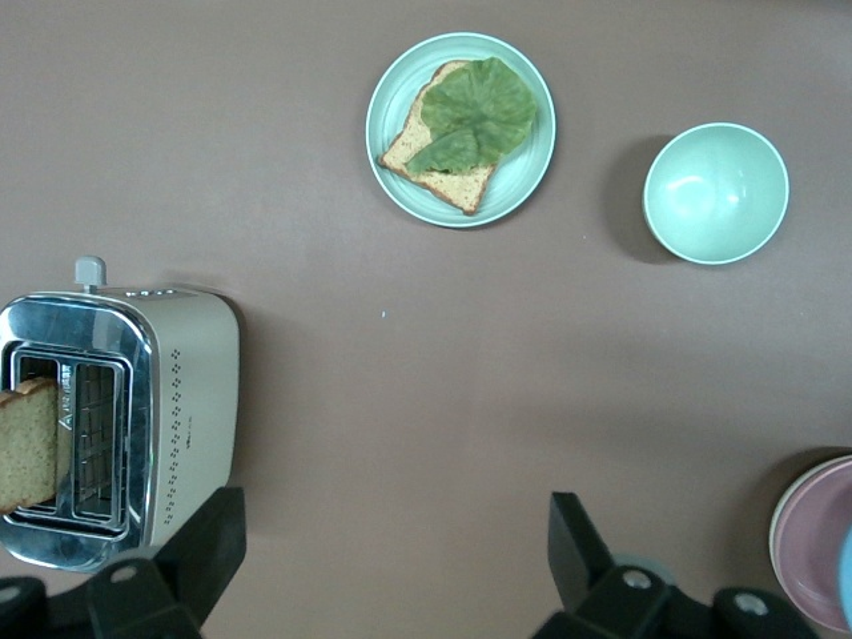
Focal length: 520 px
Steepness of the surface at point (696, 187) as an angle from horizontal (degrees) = 4
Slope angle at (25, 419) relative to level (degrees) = 76
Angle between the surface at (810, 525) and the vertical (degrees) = 76
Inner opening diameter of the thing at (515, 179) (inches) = 8
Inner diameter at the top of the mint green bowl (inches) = 5
